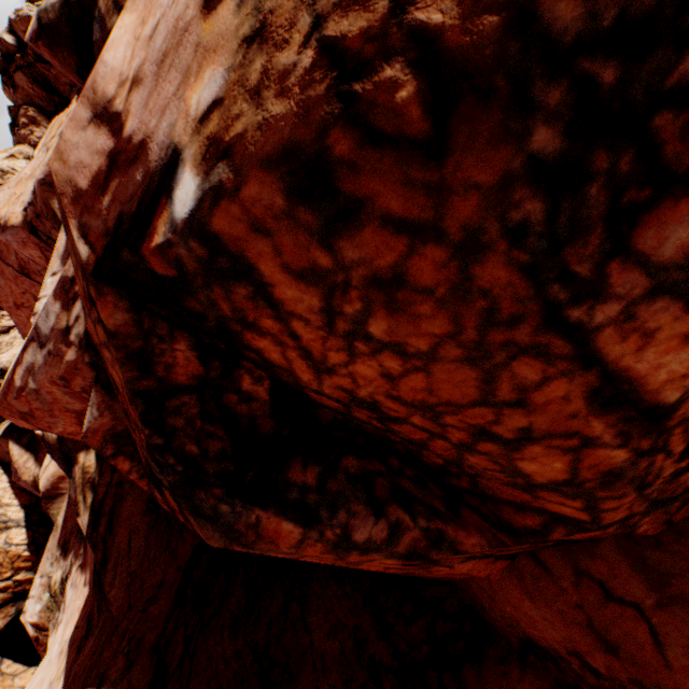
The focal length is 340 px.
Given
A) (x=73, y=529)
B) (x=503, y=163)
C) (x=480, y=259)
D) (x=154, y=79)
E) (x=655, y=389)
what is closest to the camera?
(x=503, y=163)

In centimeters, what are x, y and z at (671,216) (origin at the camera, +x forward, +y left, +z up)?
(203, -192, 75)

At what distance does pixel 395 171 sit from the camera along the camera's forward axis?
1.92 m

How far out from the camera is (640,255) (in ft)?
6.91

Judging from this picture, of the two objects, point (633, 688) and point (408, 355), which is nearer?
point (408, 355)

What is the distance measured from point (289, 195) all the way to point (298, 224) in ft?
0.69

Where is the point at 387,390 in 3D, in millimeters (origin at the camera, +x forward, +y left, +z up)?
(3441, -425, -457)

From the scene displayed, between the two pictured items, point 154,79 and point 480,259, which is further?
point 154,79

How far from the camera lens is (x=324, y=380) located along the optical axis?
3.78 meters

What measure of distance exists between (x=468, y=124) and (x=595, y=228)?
0.98 metres

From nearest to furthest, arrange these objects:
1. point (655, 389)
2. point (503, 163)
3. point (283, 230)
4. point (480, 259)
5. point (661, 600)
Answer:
point (503, 163)
point (480, 259)
point (283, 230)
point (655, 389)
point (661, 600)

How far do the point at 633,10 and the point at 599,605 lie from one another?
6.03 m

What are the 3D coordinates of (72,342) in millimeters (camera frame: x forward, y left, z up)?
(6469, 5104, 30)

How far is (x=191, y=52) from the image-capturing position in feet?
9.59

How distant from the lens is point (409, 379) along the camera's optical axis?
10.4ft

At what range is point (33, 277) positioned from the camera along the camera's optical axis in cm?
2172

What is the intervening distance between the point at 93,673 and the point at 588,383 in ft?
45.8

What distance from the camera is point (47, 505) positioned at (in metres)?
18.4

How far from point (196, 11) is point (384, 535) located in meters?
6.04

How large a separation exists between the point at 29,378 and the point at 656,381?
10.1 m

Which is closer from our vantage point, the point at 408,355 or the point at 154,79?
the point at 408,355

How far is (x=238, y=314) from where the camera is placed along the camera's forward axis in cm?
341

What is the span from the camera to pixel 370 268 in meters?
2.40
